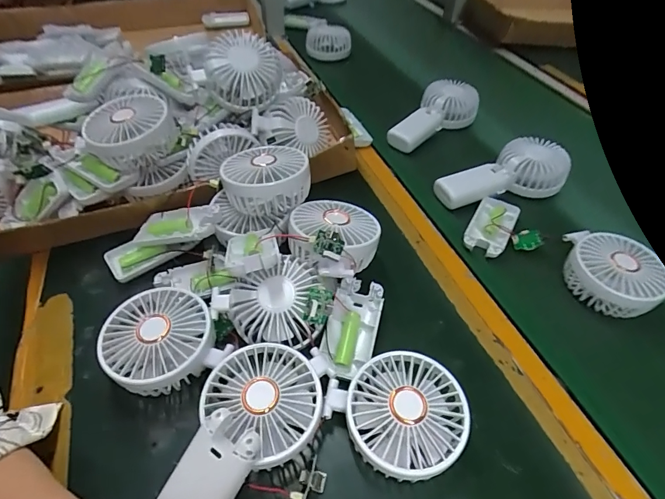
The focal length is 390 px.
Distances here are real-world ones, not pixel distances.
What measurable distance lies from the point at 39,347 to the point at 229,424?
22.0 centimetres

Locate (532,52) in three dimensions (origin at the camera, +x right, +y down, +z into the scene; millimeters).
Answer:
(437, -432, 860)

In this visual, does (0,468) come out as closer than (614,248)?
Yes

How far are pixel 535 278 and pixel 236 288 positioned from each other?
1.114 ft

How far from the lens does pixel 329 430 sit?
0.321 metres

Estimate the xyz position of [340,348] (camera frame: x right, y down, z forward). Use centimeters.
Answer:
(0.7, 8.5, 33.9)

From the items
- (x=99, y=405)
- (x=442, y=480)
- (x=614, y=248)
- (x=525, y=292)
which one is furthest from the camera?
(x=525, y=292)

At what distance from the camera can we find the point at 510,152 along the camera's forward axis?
0.530 meters

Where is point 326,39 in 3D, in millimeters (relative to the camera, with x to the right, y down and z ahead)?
(-12, -403, 754)

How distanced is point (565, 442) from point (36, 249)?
531 mm

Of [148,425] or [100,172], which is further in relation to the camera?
[100,172]

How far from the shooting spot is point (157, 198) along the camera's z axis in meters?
0.428

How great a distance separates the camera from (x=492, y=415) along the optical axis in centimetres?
32.6

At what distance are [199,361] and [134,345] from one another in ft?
0.169

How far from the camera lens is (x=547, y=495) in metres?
0.283

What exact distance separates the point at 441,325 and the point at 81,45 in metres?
0.747

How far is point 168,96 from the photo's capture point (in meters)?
0.467

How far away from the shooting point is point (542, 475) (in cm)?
29.3

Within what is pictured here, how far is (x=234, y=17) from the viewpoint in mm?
861

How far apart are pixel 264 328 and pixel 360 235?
0.122 m

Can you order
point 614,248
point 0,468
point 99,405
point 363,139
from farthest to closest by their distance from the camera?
point 363,139 → point 614,248 → point 99,405 → point 0,468

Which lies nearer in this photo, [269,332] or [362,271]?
[269,332]

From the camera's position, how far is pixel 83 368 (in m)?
0.341
